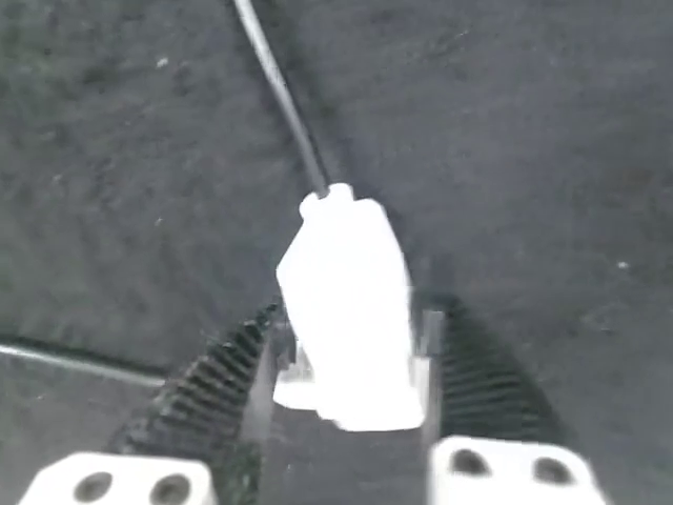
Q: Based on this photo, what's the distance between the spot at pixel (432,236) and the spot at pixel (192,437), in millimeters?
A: It's about 73 mm.
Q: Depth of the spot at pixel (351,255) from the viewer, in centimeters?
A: The depth is 11.3 cm.
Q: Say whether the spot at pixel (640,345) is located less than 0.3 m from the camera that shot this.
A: Yes.
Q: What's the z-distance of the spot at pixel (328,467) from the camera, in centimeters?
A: Roughly 16.5 cm.
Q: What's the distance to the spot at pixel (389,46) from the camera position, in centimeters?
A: About 10.1 cm from the camera.
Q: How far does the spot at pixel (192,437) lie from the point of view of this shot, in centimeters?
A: Its depth is about 8.4 cm.
